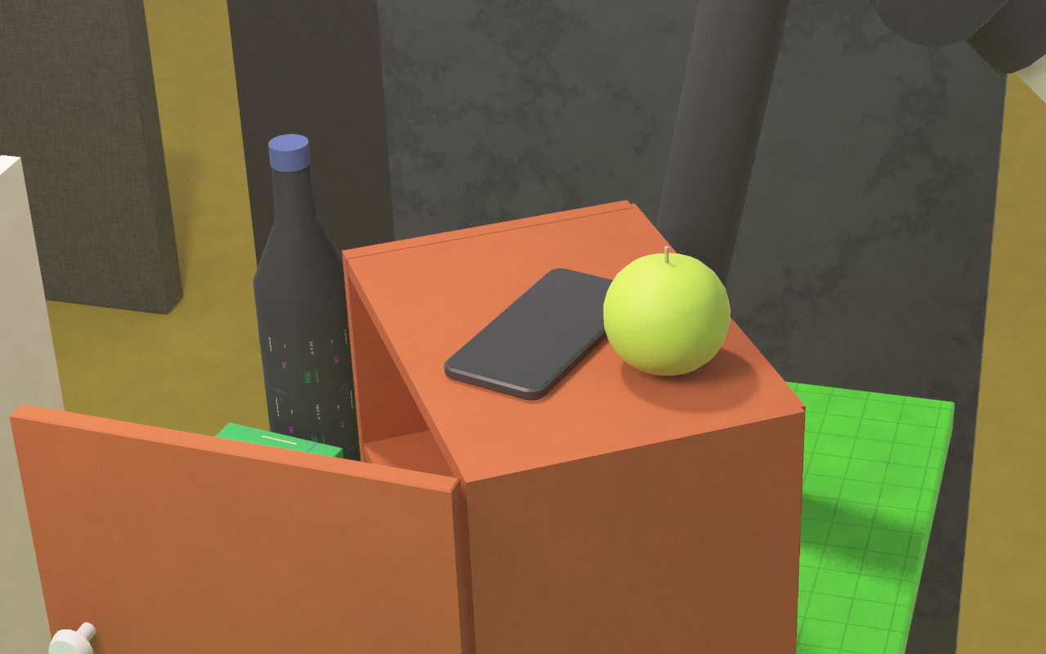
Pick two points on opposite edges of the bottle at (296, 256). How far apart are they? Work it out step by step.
Real span ≈ 24.8 cm
Edges: (285, 135), (313, 440)
Apparent span = √((313 - 285)² + (440 - 135)²) = 306 px
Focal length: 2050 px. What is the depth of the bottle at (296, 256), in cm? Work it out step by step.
Depth = focal length · real span / apparent span = 2050 · 24.8 / 306 = 166.1 cm
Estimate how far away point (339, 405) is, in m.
1.613
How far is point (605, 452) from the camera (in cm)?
114.8
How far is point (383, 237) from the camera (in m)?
3.150
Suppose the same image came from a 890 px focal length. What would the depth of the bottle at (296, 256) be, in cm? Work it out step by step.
Depth = focal length · real span / apparent span = 890 · 24.8 / 306 = 72.1 cm
